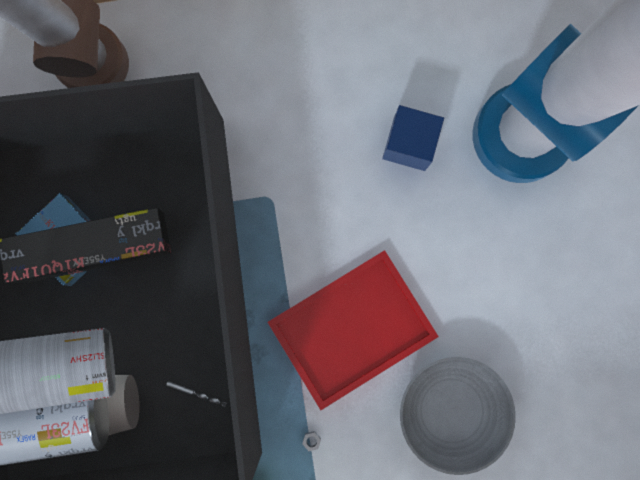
Prompt: How far is the bowl located at x=457, y=416 from where the picture was taken?
(A) 46.8 cm (B) 78.0 cm
Response: B

Prompt: Estimate depth: the tray located at x=352, y=330.
(A) 78.8 cm (B) 40.8 cm
Response: A

Prompt: Point x=604, y=14 or point x=186, y=258, farther from camera?
(A) point x=186, y=258 (B) point x=604, y=14
Response: A

Prompt: Tell which is farther away: the cube located at x=413, y=138 or point x=232, y=349.
(A) point x=232, y=349 (B) the cube located at x=413, y=138
Response: B

Prompt: Quick one: depth of point x=172, y=118?
(A) 129.2 cm (B) 76.3 cm
Response: B

Prompt: What's the camera depth reading for the box located at x=84, y=246?
(A) 30.5 cm (B) 73.1 cm (C) 113.1 cm (D) 47.3 cm
Response: B

Prompt: does point x=34, y=51 exceed 120 cm in distance from the camera
(A) No (B) Yes
Response: A

